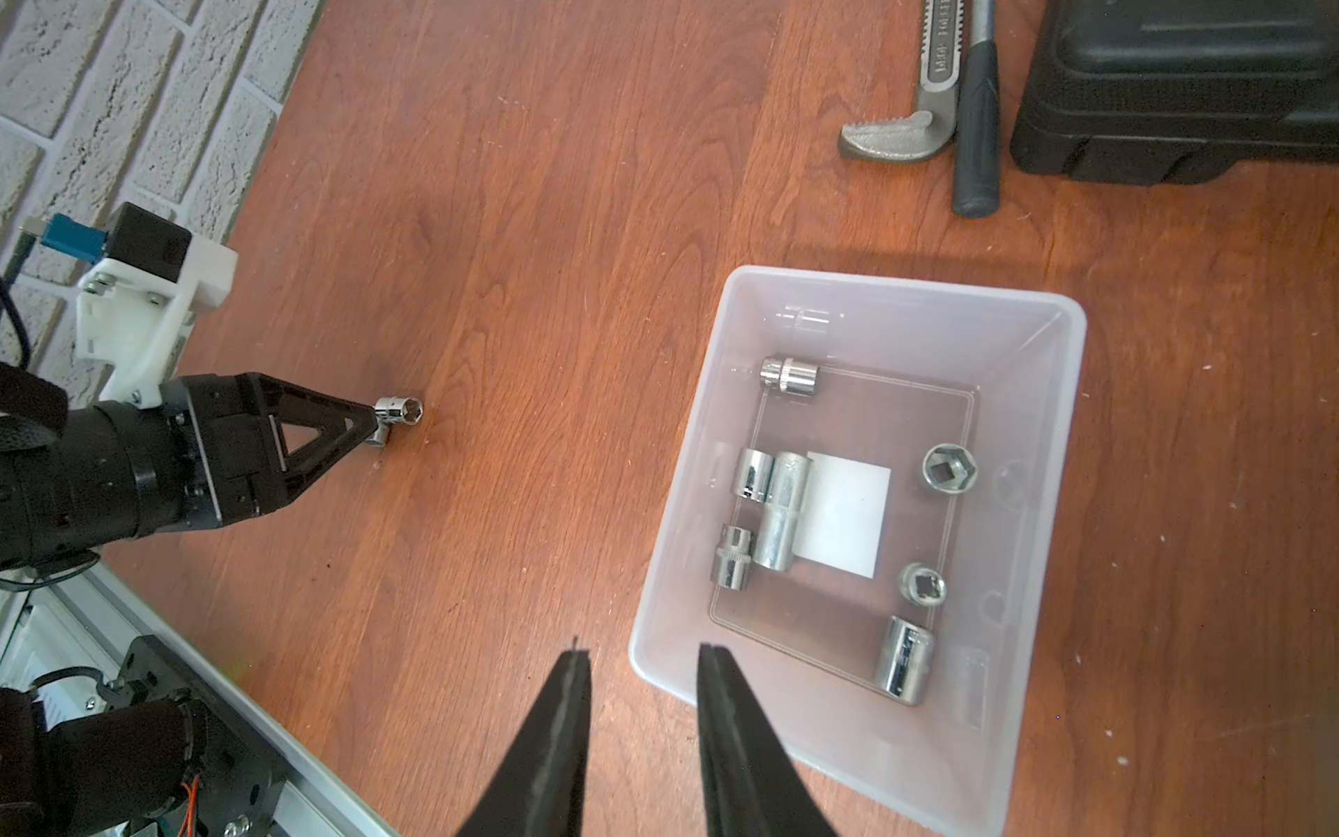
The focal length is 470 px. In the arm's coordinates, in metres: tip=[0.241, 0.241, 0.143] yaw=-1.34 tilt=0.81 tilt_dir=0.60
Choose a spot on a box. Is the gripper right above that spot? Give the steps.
Box: pixel (681, 552)
Spot straight below the gripper: (752, 610)
Error right in the picture: about -0.018 m
Error up in the picture: about 0.024 m
Picture right, in the arm's axes = (cos(yaw), sin(yaw)) = (cos(-1.34), sin(-1.34)) = (0.229, -0.973)
Picture up, in the arm's axes = (-sin(yaw), cos(yaw)) = (0.973, 0.229)
Move = error right * picture right + error up * picture up = -0.018 * (0.229, -0.973) + 0.024 * (0.973, 0.229) = (0.019, 0.023) m
Goal = tip + move = (0.241, 0.241) + (0.019, 0.023) = (0.260, 0.264) m
Distance to move = sqrt(0.019^2 + 0.023^2) = 0.030 m
Lined up (within 0.02 m)? 0.030 >= 0.02, so no
